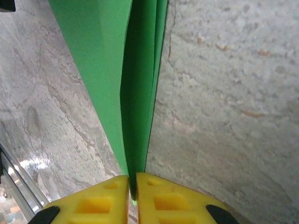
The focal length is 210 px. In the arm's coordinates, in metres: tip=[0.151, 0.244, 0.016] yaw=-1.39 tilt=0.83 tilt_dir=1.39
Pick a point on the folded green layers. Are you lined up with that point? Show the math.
Folded green layers: pixel (141, 85)
Where the gripper would land if it went straight down: (140, 180)
Error right in the picture ≈ 0.007 m
Error up in the picture ≈ 0.044 m
Picture right, in the arm's axes = (cos(yaw), sin(yaw)) = (cos(-1.39), sin(-1.39)) = (0.180, -0.984)
Picture up, in the arm's axes = (-sin(yaw), cos(yaw)) = (0.984, 0.180)
Move = error right × picture right + error up × picture up = 0.007 × (0.180, -0.984) + 0.044 × (0.984, 0.180) = (0.045, 0.001) m
Goal = tip + move = (0.151, 0.244) + (0.045, 0.001) = (0.196, 0.245) m
Distance to move = √(0.045² + 0.001²) = 0.045 m
Lined up (within 0.02 m)? 0.045 ≥ 0.02, so no
